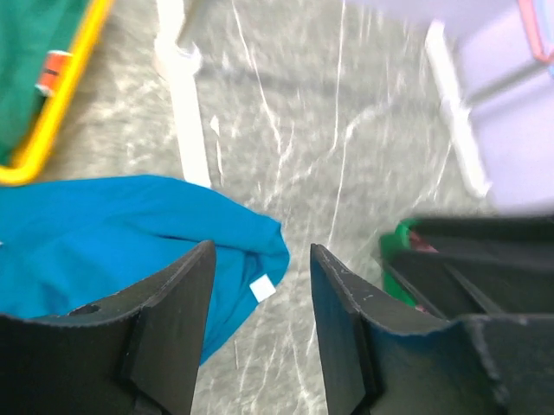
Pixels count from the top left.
Along the viewing direction, how far away is the spot at 522,104? Use inches. Tell me briefly. Around 27.3 inches.
Estimate how far from the lens the spot at 281,108 is. Use inches. Tell me briefly. Depth: 20.1 inches.
Need depth of the spot at 340,272 from the camera. Use inches. Tell me briefly. About 4.2 inches from the camera.
From this vantage point, how far off is the spot at 237,349? Use inches. Tell me briefly. Approximately 15.9 inches.
